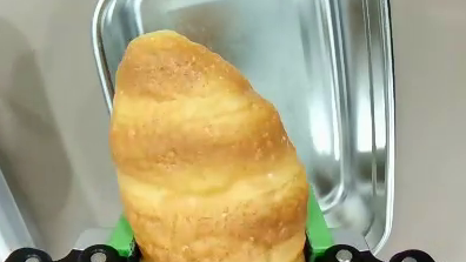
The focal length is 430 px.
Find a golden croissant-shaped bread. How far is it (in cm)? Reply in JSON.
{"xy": [204, 176], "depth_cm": 9.8}
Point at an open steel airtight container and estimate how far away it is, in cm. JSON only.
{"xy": [339, 47], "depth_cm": 22.5}
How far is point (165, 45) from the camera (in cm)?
10.5
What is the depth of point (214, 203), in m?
0.097
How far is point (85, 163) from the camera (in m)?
0.248
